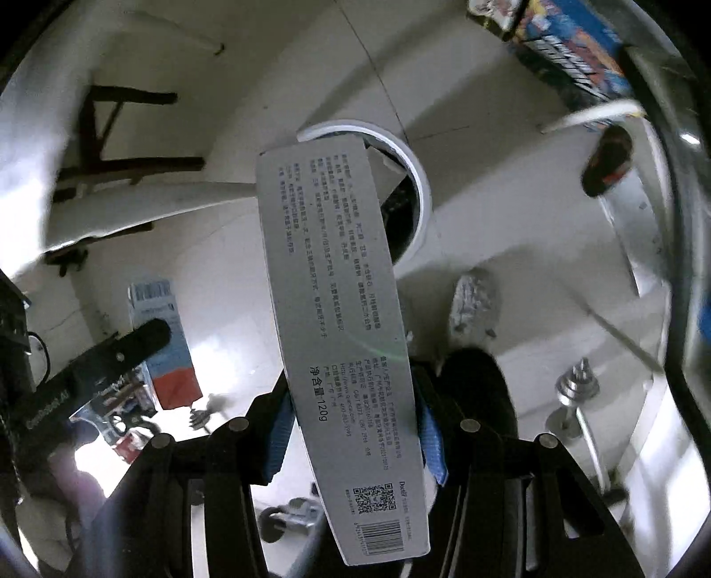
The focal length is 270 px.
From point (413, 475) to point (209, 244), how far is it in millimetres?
888

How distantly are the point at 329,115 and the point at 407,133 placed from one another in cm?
19.7

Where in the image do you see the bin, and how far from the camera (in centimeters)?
(420, 177), 32.4 centimeters

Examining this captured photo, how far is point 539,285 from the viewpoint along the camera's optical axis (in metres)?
0.555

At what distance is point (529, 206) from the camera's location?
50.3cm

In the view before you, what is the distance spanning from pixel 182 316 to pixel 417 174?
102.8cm

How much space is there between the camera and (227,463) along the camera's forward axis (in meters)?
0.060

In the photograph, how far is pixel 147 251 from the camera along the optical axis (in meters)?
0.910

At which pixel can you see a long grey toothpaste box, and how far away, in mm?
(337, 311), 101 mm

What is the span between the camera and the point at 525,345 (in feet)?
2.015

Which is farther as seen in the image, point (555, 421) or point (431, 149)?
point (555, 421)

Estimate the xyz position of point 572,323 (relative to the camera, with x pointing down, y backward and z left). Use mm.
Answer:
(54, -552, -572)

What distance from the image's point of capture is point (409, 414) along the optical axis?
0.101 m

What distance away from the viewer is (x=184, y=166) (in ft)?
2.063

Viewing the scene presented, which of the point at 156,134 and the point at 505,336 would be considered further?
the point at 156,134

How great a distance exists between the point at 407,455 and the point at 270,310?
2.483ft

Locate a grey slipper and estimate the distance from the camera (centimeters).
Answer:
(470, 303), 56.1 centimeters

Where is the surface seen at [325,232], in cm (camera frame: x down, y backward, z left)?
(-2.6, -10.1, 1.1)

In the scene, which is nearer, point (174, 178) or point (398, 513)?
point (398, 513)

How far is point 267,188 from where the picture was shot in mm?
100
